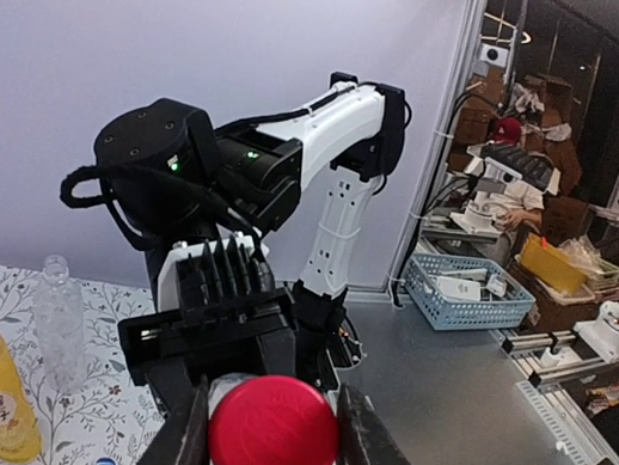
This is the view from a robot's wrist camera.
Query: Suppose this picture is shown in an ordinary, unmirrored preview. Does the orange-filled bottle near (10, 424) appear on the left or right side of the small round red plastic cap near (273, 429)?
Result: left
Query: If paper is unrolled rightward across the image from beyond both, which of the small round red plastic cap near (273, 429) or the orange-filled bottle near (10, 424) vanishes under it first?
Result: the orange-filled bottle
